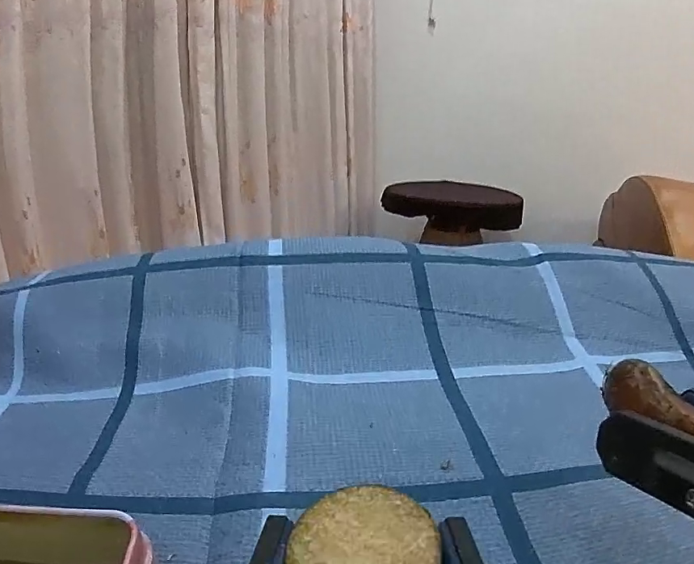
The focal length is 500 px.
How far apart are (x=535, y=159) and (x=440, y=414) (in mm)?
2380

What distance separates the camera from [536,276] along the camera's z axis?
1.211ft

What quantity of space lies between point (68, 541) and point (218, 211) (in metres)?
1.452

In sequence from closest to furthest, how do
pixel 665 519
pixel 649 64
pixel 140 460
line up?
pixel 665 519 < pixel 140 460 < pixel 649 64

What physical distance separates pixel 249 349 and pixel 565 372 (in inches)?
8.34

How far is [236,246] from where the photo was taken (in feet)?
1.248

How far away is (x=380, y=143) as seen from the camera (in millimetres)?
2561

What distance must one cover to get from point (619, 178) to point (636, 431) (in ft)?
8.357

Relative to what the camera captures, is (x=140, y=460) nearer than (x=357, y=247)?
Yes

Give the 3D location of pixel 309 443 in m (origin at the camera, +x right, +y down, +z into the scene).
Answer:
(-0.020, 0.081, 0.241)

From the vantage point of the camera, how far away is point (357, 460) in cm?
22.9

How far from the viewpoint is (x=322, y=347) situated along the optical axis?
324mm

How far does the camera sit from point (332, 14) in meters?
2.024

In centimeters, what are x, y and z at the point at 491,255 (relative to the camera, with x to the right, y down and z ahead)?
(11.5, -2.4, 38.8)

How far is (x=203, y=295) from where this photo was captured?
0.349 meters

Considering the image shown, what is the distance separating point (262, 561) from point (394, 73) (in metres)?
2.628

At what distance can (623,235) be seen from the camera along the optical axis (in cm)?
155.2

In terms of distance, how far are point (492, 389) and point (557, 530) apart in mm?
116

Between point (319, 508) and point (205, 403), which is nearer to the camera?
point (319, 508)

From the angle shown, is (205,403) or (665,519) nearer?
(665,519)

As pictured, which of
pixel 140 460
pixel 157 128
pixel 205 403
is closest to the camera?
pixel 140 460

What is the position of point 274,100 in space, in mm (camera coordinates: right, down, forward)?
(-271, -701, 1795)

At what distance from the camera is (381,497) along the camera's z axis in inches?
4.04
